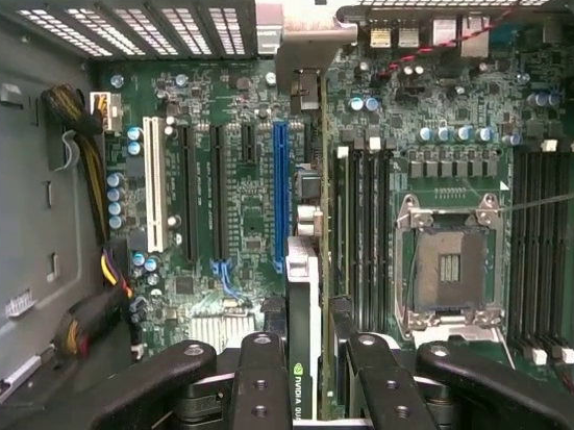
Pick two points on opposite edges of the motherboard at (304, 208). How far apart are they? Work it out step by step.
True span ≈ 28.9 cm
Opposite edges: (110, 217), (540, 199)
Span in the image = √((540 - 110)² + (217 - 199)²) = 430 px
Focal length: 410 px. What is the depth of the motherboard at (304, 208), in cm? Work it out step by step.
Depth = focal length · true span / span in the image = 410 · 28.9 / 430 = 27.6 cm
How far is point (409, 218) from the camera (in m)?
0.279
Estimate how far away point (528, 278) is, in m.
0.281
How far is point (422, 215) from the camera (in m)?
0.275
